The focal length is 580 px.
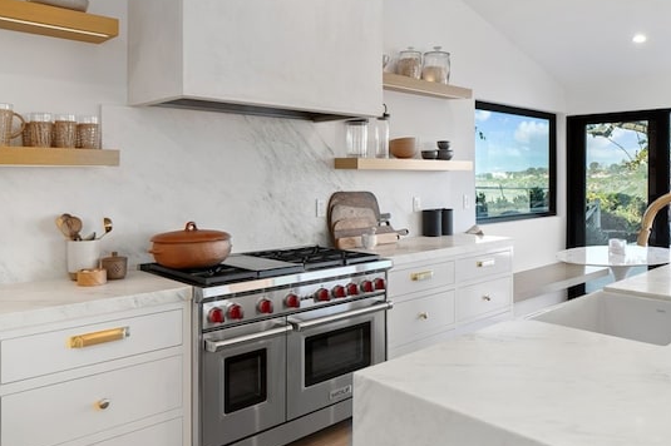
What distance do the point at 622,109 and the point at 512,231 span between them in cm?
157

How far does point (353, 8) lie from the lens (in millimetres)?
3153

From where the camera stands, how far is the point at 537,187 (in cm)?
573

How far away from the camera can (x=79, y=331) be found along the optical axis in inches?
84.8

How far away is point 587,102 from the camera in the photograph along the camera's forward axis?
561cm

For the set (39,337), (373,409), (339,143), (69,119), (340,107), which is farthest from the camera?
(339,143)

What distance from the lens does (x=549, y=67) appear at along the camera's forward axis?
539 centimetres

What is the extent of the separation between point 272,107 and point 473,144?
7.76 feet

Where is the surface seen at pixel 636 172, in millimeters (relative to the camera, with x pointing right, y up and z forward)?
(2854, 482, 5395)

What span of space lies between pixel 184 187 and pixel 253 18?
0.93 meters

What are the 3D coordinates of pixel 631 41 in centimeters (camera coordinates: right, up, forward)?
(239, 147, 461)

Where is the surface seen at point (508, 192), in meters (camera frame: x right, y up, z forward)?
(1.62, 0.29, 5.36)

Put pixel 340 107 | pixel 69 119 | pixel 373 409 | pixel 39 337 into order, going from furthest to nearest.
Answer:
pixel 340 107, pixel 69 119, pixel 39 337, pixel 373 409

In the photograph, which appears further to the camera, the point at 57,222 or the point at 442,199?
the point at 442,199

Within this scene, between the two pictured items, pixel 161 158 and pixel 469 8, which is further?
pixel 469 8

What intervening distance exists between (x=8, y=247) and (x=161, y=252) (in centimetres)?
63

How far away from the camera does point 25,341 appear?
2034 mm

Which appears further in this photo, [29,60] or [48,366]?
[29,60]

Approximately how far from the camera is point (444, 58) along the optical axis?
4146 mm

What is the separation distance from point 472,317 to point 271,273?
171 centimetres

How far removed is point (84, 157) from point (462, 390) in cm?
198

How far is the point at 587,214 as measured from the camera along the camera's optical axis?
5.81 meters

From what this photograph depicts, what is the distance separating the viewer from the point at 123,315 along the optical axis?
226cm
